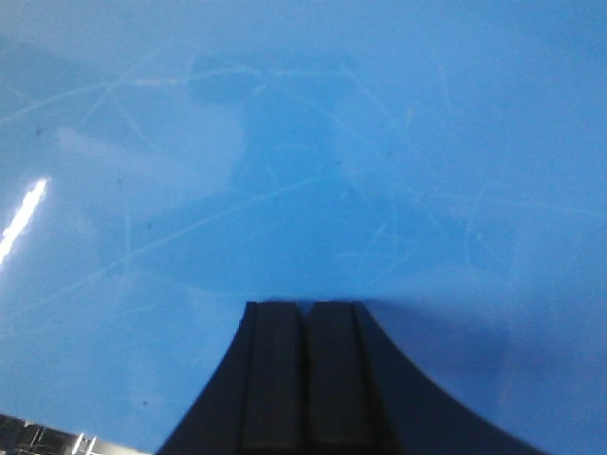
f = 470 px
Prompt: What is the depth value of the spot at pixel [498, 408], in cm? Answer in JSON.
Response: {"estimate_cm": 12.2}

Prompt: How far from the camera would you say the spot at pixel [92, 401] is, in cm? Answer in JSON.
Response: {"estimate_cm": 12.4}

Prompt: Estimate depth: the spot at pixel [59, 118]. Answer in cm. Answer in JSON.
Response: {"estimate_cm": 11.3}

